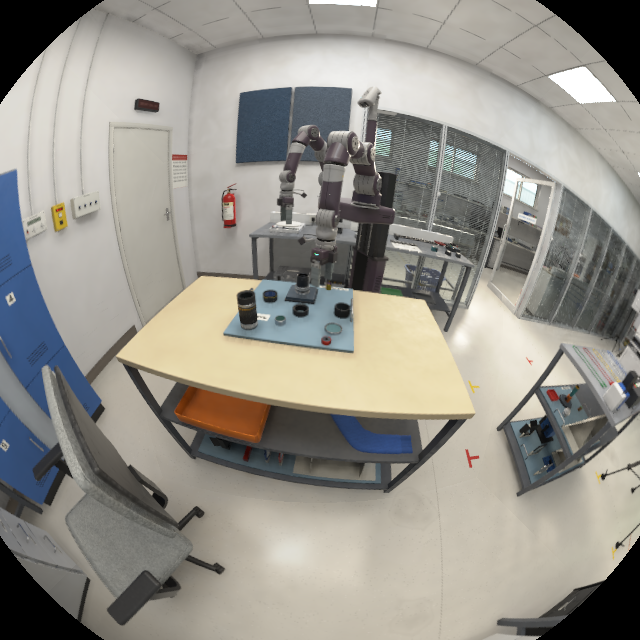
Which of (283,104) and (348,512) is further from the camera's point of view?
(283,104)

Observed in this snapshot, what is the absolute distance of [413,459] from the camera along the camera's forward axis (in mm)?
717

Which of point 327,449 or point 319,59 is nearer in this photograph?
point 327,449

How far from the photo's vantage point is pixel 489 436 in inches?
47.75

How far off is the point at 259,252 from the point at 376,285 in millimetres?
1847

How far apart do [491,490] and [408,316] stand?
50.18 inches

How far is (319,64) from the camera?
53.61 inches

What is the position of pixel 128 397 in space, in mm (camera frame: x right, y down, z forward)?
(-1434, 580, 1259)

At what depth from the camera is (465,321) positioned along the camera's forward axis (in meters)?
2.49

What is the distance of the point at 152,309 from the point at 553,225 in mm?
5189

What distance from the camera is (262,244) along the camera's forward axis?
2.63 m

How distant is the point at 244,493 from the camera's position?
0.93 metres

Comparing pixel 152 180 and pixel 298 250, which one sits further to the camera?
pixel 298 250

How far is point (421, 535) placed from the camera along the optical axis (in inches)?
29.13

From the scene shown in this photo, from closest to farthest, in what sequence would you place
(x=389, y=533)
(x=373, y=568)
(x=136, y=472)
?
(x=136, y=472) < (x=373, y=568) < (x=389, y=533)

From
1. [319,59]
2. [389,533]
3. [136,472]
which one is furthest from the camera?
[319,59]

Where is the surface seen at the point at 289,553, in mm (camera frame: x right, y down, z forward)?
(-141, 1082, 682)

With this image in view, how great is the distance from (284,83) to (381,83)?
1011mm

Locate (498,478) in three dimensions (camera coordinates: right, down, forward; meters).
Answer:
(1.150, 1.021, 0.933)

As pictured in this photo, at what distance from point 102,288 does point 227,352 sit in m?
1.77

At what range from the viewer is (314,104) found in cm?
163.6

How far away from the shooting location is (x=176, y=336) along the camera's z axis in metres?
0.69

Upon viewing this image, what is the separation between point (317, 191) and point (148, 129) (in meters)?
1.97
